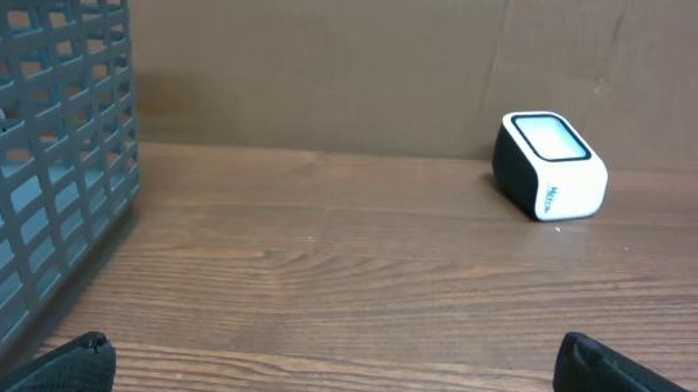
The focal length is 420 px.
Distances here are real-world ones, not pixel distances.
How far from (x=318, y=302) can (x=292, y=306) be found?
22mm

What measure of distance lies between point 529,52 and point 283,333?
0.468m

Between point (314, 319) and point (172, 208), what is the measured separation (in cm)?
23.0

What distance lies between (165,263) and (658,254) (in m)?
0.488

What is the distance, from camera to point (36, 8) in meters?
0.232

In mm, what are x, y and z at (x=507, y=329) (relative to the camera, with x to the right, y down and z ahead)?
(125, 105, 333)

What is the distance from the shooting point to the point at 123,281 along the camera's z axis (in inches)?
13.76

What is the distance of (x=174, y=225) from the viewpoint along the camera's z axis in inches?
16.94

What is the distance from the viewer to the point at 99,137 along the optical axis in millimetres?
315

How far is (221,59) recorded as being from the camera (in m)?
0.567

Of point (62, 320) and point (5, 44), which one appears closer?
point (5, 44)

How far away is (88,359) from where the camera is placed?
0.082 meters

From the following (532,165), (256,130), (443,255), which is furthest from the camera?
(256,130)

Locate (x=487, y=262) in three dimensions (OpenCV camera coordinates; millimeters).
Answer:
(132, 64, 409)

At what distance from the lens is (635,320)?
35.1cm

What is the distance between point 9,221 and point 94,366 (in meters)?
0.200

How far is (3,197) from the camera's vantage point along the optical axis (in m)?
0.218

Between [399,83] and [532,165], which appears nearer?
[532,165]

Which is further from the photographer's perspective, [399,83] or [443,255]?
[399,83]

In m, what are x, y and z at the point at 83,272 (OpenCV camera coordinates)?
(-0.216, 0.062, 0.326)

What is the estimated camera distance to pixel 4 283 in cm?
24.0

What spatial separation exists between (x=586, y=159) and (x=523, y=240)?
122 millimetres

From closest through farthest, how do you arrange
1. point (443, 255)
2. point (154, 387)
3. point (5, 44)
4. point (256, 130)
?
1. point (5, 44)
2. point (154, 387)
3. point (443, 255)
4. point (256, 130)
